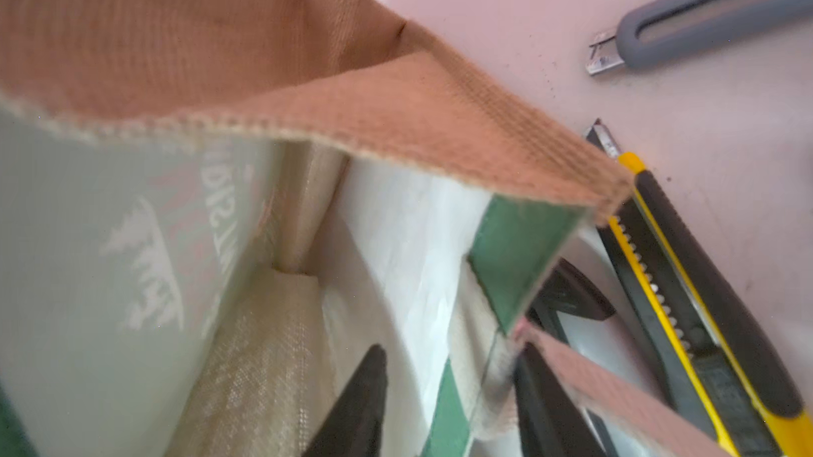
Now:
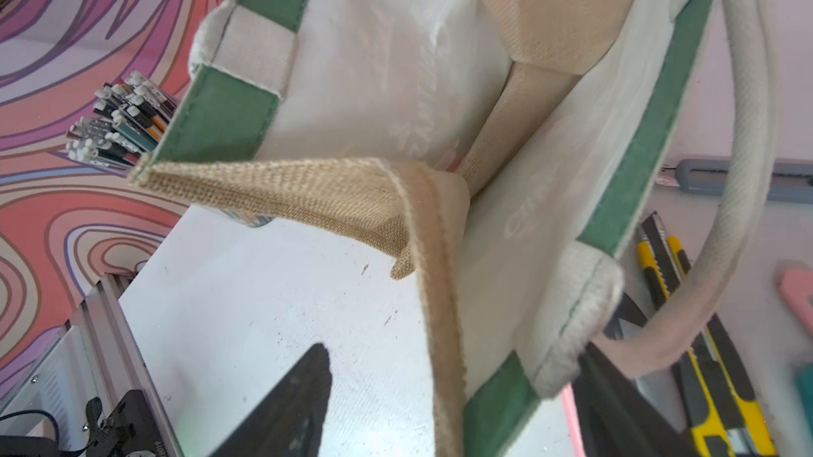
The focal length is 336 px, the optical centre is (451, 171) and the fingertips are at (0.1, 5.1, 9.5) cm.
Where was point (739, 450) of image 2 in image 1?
out of view
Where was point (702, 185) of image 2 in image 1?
[661, 45]
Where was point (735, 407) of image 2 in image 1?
[762, 431]
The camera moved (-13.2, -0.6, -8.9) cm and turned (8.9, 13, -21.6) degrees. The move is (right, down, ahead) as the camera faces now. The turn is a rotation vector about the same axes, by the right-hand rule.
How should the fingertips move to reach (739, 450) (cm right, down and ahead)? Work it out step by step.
Match in image 1: out of view, so can't triangulate
Depth ≈ 19.3 cm
Right of the camera ≈ 16.7 cm
Down from the camera ≈ 15.0 cm
Offset = (right, down, depth) - fingertips = (16.7, 15.0, 19.3) - (0.1, 5.1, 9.5) = (16.6, 9.9, 9.8) cm
Between the fingers? no
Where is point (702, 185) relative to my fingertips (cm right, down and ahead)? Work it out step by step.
Match in image 1: (661, 45)
Lens distortion: small
With the camera's turn undone = (661, 45) rotated by (-8.9, -13, 21.6) degrees = (581, 171)
Shift in x = 581 - 702 = -121 px
Pixels from centre = 581 - 451 = 130 px
Depth = (focal length * move right - pixels from centre * move ahead) / shift = (336 * (-13.2) - 130 * (-8.9)) / (-121) = (-4435.2 - (-1157)) / (-121) = -3278.2 / (-121) = 27.1 cm
Right of the camera ≈ 20.4 cm
Down from the camera ≈ 1.1 cm
Offset = (right, down, depth) - fingertips = (20.4, 1.1, 27.1) - (0.1, 5.1, 9.5) = (20.3, -4.0, 17.6) cm
Between the fingers? no
